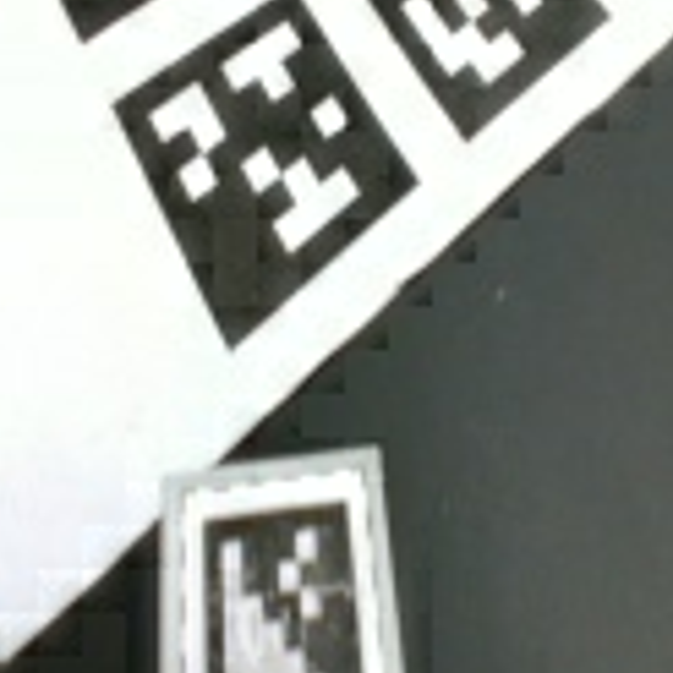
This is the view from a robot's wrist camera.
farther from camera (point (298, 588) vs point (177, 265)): Point (177, 265).
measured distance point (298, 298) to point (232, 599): 6 centimeters.
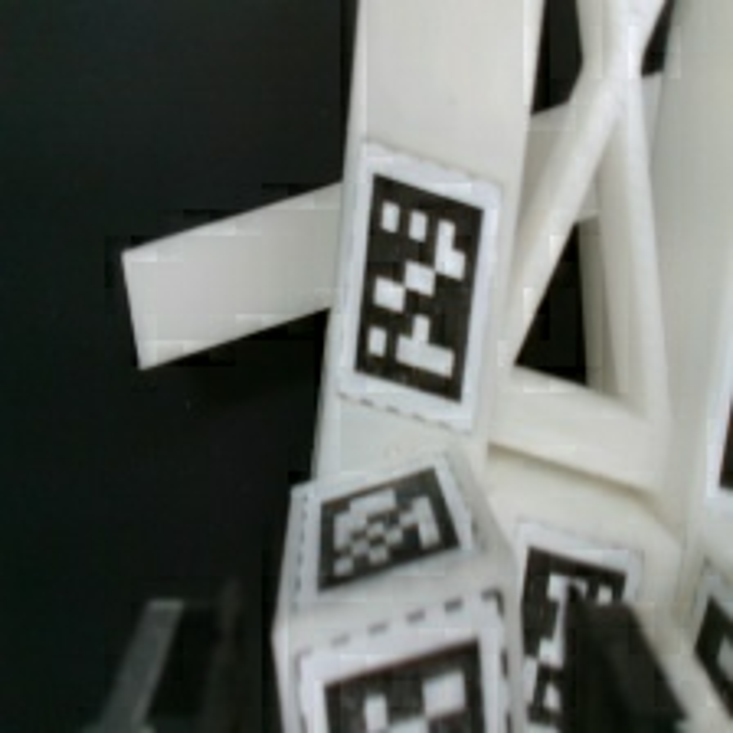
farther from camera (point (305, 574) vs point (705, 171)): Point (705, 171).
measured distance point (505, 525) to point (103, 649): 17 centimeters.
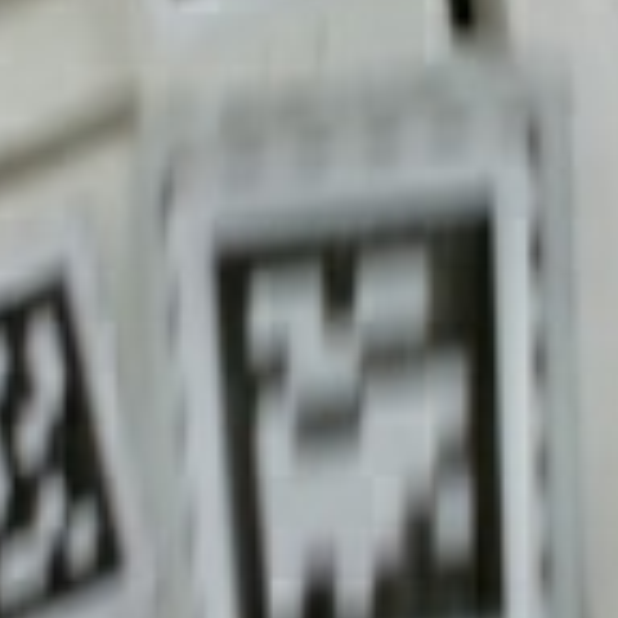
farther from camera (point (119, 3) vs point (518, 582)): Point (119, 3).
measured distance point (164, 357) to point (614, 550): 12 centimeters.
